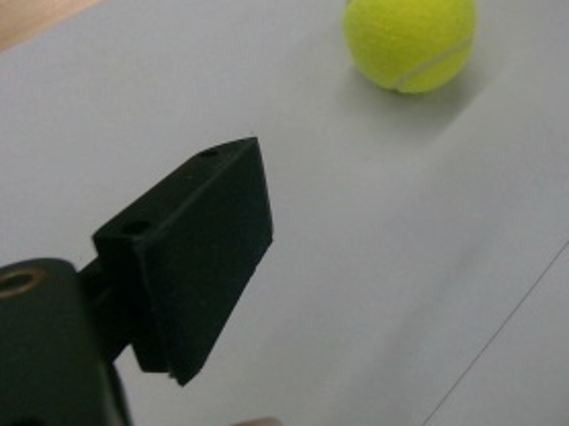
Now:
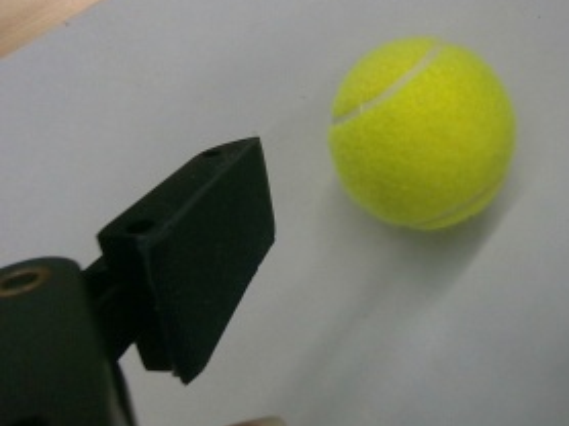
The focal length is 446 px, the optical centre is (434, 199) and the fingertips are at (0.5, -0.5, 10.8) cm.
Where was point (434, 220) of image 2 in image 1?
[417, 72]
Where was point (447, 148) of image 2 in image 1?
[422, 8]
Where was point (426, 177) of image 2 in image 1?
[408, 28]
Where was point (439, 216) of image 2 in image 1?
[419, 67]
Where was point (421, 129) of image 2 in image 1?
out of view
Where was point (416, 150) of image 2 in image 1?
[401, 9]
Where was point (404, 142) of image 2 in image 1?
[393, 4]
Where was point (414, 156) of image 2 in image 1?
[399, 13]
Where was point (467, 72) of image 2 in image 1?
out of view
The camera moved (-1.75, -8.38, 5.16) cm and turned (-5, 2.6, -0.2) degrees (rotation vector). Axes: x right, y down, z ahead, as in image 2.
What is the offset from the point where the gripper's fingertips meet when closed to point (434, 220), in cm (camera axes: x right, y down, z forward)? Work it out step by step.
In image 1: (417, 72)
Lens distortion: small
With the camera's turn undone = (417, 72) rotated by (5, -2.6, 0.2) degrees = (396, 28)
Shift in y = 28 - 220 = -192 px
Pixels from centre = 28 - 199 = -171 px
Depth = (focal length * move down - pixels from centre * move ahead) / shift = (446 * (-8.38) - (-171) * 5.16) / (-192) = (-3737.48 - (-882.36)) / (-192) = -2855.12 / (-192) = 14.9 cm
Right of the camera = (x - centre x) * depth / focal length = (434 - 434) * 14.9 / 446 = 0.0 cm
Down from the camera = (y - centre y) * depth / focal length = (220 - 199) * 14.9 / 446 = 0.7 cm
From the fingertips = (right, down, depth) - fingertips = (0.0, 0.7, 14.9) - (0.5, -0.5, 10.8) = (-0.5, 1.2, 4.1) cm
Is that point where the fingertips would close? no
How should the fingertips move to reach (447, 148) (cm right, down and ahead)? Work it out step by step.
In image 1: (422, 8)
Lens distortion: small
With the camera's turn undone = (422, 8) rotated by (5, -2.6, 0.2) degrees = (402, -41)
Shift in y = -41 - 148 = -189 px
Pixels from centre = -41 - 199 = -240 px
Depth = (focal length * move down - pixels from centre * move ahead) / shift = (446 * (-8.38) - (-240) * 5.16) / (-189) = (-3737.48 - (-1238.4)) / (-189) = -2499.08 / (-189) = 13.2 cm
Right of the camera = (x - centre x) * depth / focal length = (447 - 434) * 13.2 / 446 = 0.4 cm
Down from the camera = (y - centre y) * depth / focal length = (148 - 199) * 13.2 / 446 = -1.5 cm
From the fingertips = (right, down, depth) - fingertips = (0.4, -1.5, 13.2) - (0.5, -0.5, 10.8) = (-0.1, -1.0, 2.4) cm
Is that point where the fingertips would close? no
